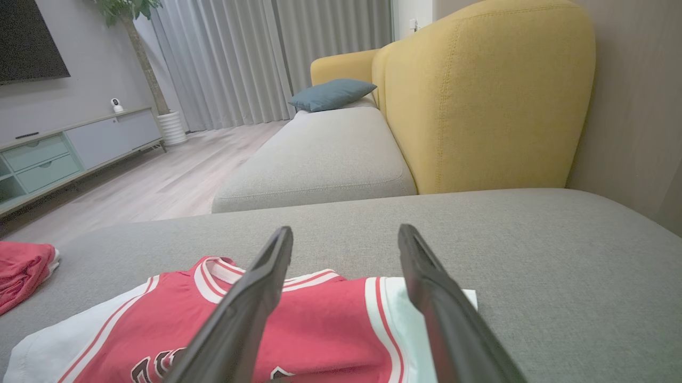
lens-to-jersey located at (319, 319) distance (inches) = 8.6
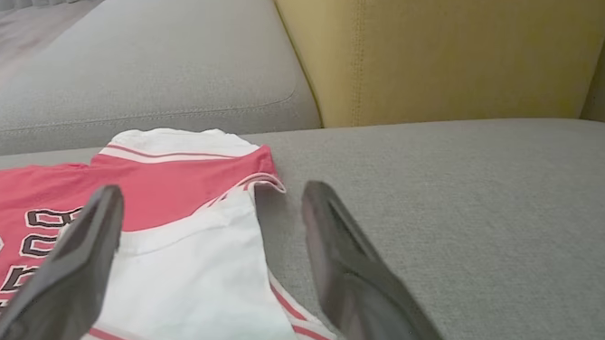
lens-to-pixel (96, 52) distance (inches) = 29.5
